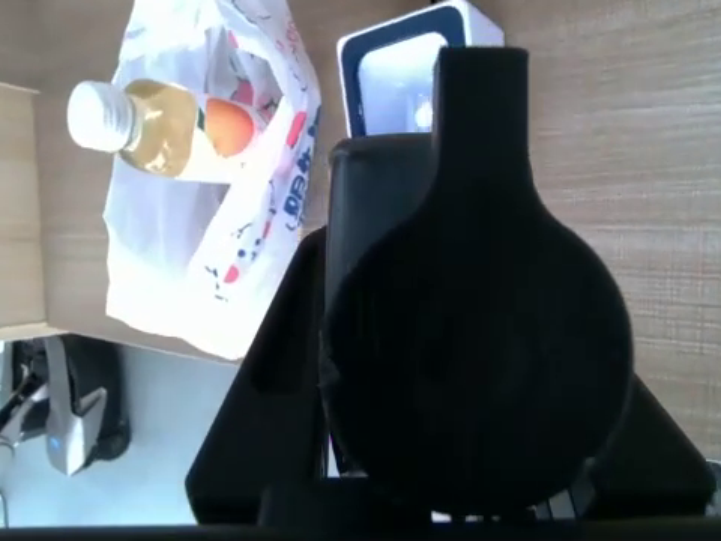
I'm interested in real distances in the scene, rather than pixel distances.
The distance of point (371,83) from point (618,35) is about 0.15 meters.
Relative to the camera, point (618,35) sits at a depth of 0.29 meters.
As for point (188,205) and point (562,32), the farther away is point (188,205).
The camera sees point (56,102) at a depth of 0.67 meters.
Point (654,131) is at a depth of 0.28 meters.
